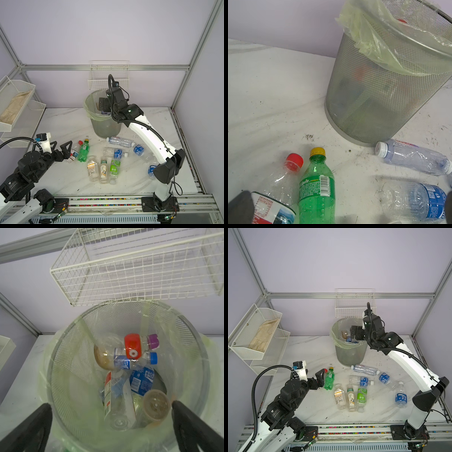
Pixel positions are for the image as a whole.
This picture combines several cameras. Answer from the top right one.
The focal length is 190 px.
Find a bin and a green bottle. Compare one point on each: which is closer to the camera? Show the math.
Bin: pixel (377, 98), depth: about 35.8 cm
Green bottle: pixel (316, 209), depth: about 29.3 cm
Comparison: 29.3 < 35.8
Answer: green bottle
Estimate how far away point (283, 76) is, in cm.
52.8
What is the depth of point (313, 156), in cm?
36.5
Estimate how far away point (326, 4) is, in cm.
57.2
